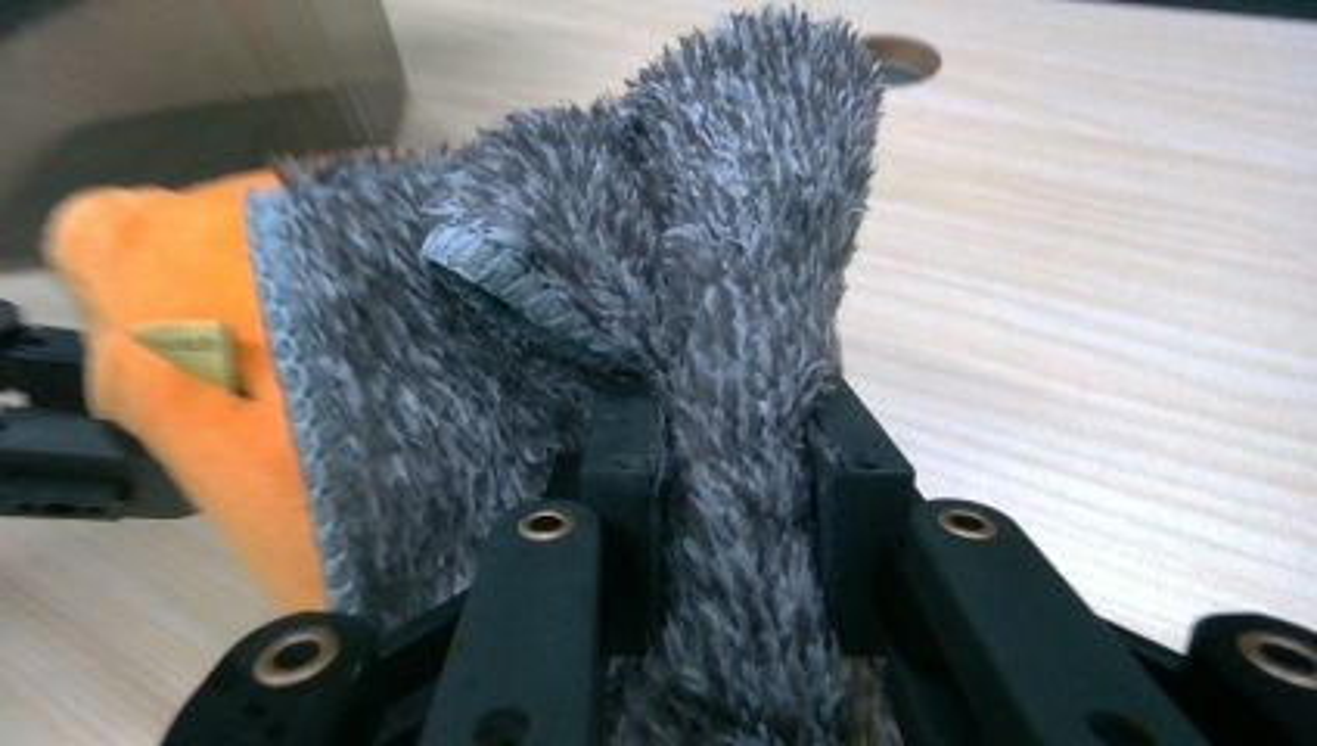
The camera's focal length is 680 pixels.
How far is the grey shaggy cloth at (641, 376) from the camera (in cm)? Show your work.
Real size ~ 7.5 cm
Edges: (281, 378), (837, 376)
Size in pixels = sqrt((837 - 281)**2 + (378 - 376)**2) = 556 px
Depth = focal length * real size / size in pixels = 680 * 7.5 / 556 = 9.2 cm
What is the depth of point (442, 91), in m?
0.36
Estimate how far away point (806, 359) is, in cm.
8.7
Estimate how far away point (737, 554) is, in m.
0.08
